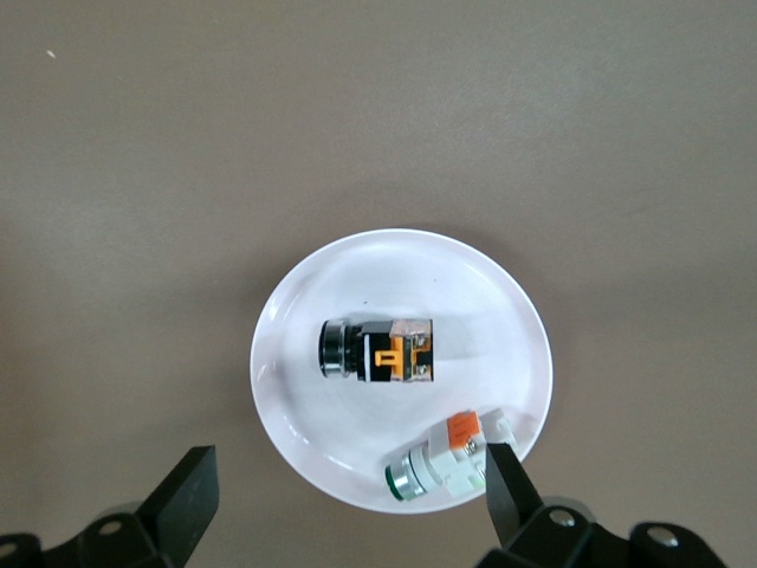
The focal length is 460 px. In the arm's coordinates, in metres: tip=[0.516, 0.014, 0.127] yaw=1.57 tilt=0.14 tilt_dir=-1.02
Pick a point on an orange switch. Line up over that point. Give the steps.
Orange switch: at (380, 356)
Where the gripper would land: (380, 359)
Gap right in the image ≈ -0.001 m
Gap up in the image ≈ 0.002 m
Image right, in the arm's axes = (cos(yaw), sin(yaw)) = (cos(1.57), sin(1.57)) = (0.001, 1.000)
Image up, in the arm's axes = (-sin(yaw), cos(yaw)) = (-1.000, 0.001)
Move = gap right × image right + gap up × image up = -0.001 × (0.001, 1.000) + 0.002 × (-1.000, 0.001) = (-0.002, -0.001) m
New position = tip + move = (0.516, 0.014) + (-0.002, -0.001) = (0.514, 0.013) m
Length of the move = √((-0.002)² + (-0.001)²) = 0.002 m
Already lined up (within 0.02 m)? 0.002 < 0.02, so yes
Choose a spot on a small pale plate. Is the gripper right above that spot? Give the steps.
Small pale plate: at (293, 408)
Where the gripper would land: (380, 359)
Gap right in the image ≈ -0.062 m
Gap up in the image ≈ -0.046 m
Image right, in the arm's axes = (cos(yaw), sin(yaw)) = (cos(1.57), sin(1.57)) = (0.001, 1.000)
Image up, in the arm's axes = (-sin(yaw), cos(yaw)) = (-1.000, 0.001)
Move = gap right × image right + gap up × image up = -0.062 × (0.001, 1.000) + (-0.046) × (-1.000, 0.001) = (0.046, -0.062) m
New position = tip + move = (0.516, 0.014) + (0.046, -0.062) = (0.562, -0.048) m
Length of the move = √(0.046² + (-0.062)²) = 0.077 m
Lined up (within 0.02 m)? 0.077 ≥ 0.02, so no
